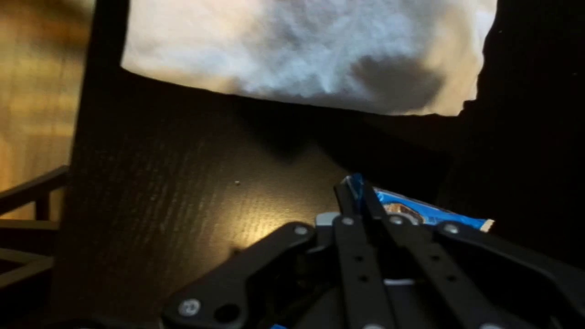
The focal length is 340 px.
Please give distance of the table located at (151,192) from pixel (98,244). Roughly 63 millimeters
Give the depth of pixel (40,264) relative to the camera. Roughly 391 millimeters
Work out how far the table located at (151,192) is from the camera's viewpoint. Roughly 275 millimeters
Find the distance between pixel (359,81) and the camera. Roughly 245 millimeters
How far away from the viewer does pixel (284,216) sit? Roughly 281 millimeters
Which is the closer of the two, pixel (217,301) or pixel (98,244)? Pixel (217,301)
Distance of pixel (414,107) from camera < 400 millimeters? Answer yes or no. Yes
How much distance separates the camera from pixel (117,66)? Roughly 256 millimeters
